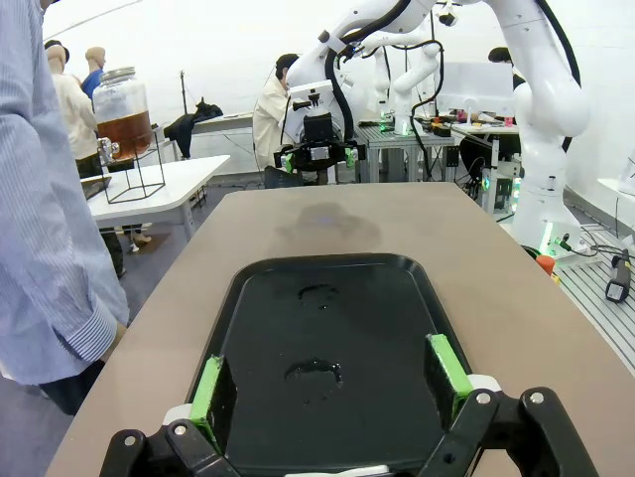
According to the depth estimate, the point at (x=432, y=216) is 27.3 inches from the camera.
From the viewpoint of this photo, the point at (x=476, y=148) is 101.5 inches away.
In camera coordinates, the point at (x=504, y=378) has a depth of 12.7 inches.
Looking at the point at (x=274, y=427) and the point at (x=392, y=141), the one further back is the point at (x=392, y=141).
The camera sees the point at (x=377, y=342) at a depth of 15.2 inches.
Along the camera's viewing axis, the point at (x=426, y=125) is 96.9 inches out.
